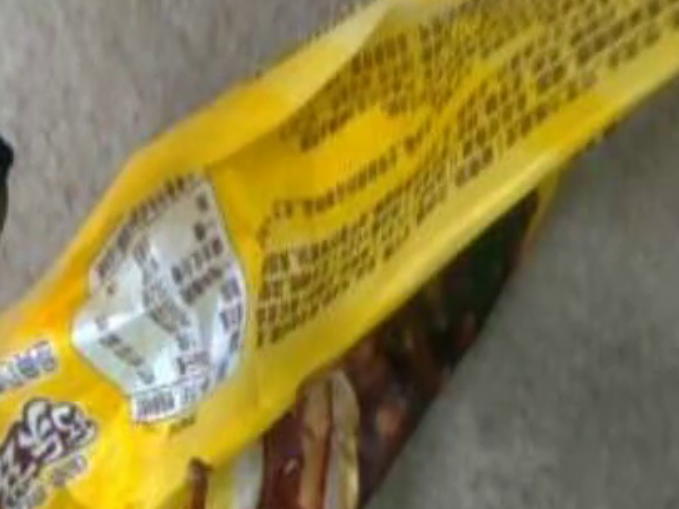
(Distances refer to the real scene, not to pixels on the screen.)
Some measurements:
The Euclidean distance from the point at (631,131) to the point at (199,370) measures 79 mm.
The image puts the point at (190,348) at a depth of 135 mm.
The point at (199,370) lies at roughly 136 mm from the camera.
The nearer to the camera, of the point at (631,131) and the point at (59,190), is the point at (631,131).
The depth of the point at (646,133) is 140 mm.
The point at (190,474) appears at a camera distance of 140 mm.
The scene depth at the point at (187,183) is 137 mm.
